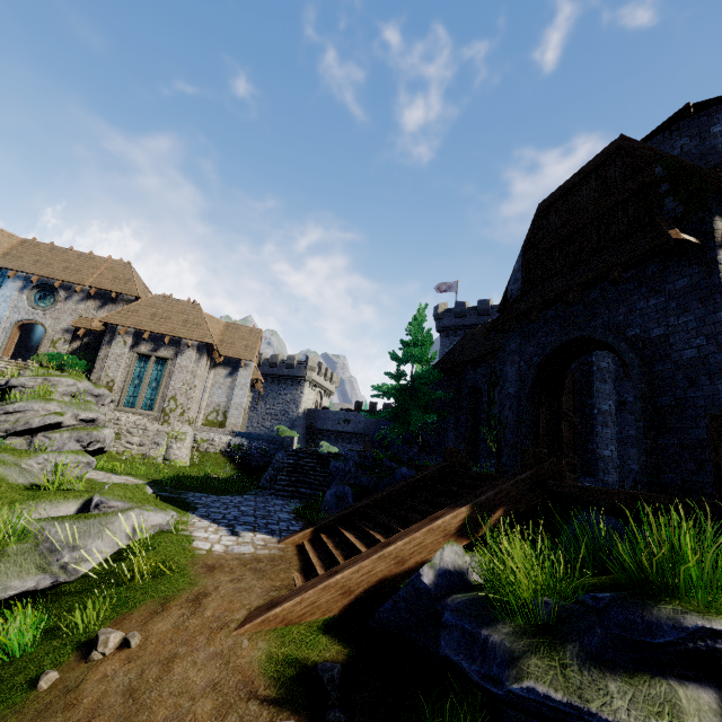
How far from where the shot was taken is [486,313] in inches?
1538

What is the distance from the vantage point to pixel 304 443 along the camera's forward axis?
46781 mm

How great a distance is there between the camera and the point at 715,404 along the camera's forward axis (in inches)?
247

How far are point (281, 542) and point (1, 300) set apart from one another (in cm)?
2852

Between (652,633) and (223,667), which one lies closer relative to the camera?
(652,633)

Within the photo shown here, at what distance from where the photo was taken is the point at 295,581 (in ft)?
19.4

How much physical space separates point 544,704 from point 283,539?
6.20m

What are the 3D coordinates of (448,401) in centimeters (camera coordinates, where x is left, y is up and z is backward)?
(-529, -243, -2186)

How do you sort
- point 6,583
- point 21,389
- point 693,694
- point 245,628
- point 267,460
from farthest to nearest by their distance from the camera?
point 267,460
point 21,389
point 6,583
point 245,628
point 693,694

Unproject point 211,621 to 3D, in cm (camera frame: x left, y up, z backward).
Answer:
(203, -353, -490)

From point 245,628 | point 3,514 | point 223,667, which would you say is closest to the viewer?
point 223,667

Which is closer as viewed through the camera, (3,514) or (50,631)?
(50,631)

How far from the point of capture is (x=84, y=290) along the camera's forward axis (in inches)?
1001

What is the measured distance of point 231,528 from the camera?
27.9 feet

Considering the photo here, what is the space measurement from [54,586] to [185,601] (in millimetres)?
2664

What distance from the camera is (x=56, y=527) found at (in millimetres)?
6621

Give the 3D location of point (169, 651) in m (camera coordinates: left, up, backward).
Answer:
(2.34, -3.55, -4.41)

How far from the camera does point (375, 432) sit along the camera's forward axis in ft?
70.2

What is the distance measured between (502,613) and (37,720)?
484cm

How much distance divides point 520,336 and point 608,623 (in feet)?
32.1

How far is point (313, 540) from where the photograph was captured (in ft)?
26.1

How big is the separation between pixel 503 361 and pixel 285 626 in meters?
10.2
